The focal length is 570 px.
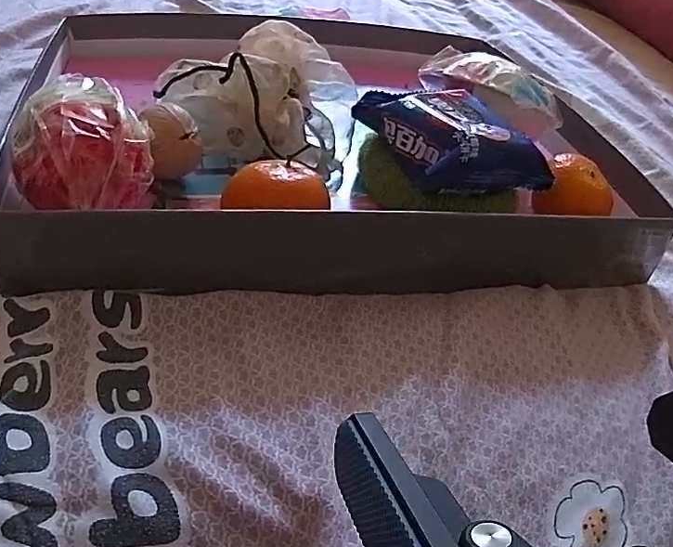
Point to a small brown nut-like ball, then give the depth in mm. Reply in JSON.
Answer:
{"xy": [171, 137], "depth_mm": 216}

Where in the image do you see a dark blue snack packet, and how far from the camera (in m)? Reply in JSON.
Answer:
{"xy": [449, 142], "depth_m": 0.215}

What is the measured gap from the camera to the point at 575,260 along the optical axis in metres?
0.236

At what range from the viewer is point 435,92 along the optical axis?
0.814 ft

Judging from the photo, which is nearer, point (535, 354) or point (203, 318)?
point (203, 318)

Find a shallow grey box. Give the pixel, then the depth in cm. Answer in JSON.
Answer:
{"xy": [319, 252], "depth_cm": 19.4}

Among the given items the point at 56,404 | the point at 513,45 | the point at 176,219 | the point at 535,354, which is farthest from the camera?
the point at 513,45

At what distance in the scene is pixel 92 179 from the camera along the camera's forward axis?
0.169m

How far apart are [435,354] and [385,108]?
0.104m

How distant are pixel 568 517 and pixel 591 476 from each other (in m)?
0.019

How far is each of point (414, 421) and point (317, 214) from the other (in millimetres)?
71

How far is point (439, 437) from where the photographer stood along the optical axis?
167 millimetres

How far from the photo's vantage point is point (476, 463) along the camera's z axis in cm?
16.4

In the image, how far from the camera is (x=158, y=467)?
138mm

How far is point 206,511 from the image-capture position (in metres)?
0.134

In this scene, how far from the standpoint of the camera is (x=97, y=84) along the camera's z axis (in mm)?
191

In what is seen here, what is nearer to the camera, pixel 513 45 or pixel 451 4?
pixel 513 45

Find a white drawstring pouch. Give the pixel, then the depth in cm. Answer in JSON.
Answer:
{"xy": [250, 89], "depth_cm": 23.5}

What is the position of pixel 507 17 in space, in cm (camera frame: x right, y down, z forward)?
(21.2, -28.4, 59.5)

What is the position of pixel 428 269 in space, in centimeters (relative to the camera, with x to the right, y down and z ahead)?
(3.5, -0.1, 21.3)

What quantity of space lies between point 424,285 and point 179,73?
149 millimetres
